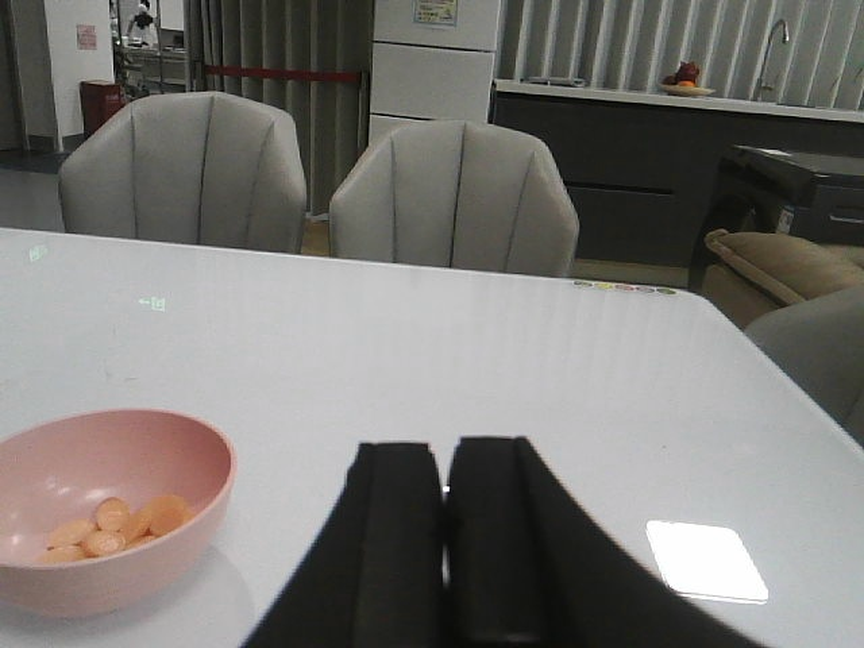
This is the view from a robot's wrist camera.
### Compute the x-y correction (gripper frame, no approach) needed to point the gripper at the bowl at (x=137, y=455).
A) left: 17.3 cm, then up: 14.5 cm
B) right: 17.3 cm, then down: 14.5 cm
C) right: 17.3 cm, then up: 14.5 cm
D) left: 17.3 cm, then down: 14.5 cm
D

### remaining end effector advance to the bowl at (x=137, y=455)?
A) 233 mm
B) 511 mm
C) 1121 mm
A

